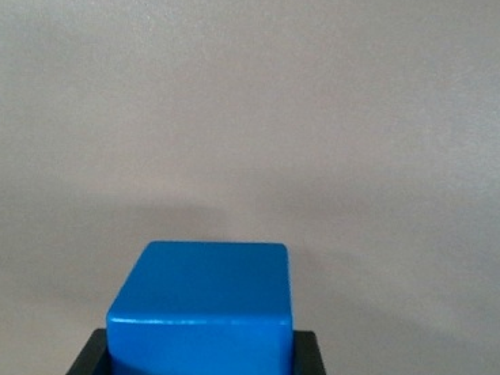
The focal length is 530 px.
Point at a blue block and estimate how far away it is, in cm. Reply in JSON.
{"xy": [199, 319], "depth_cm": 13.6}
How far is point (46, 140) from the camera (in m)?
0.224
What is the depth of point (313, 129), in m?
0.220
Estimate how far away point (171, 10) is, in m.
0.214
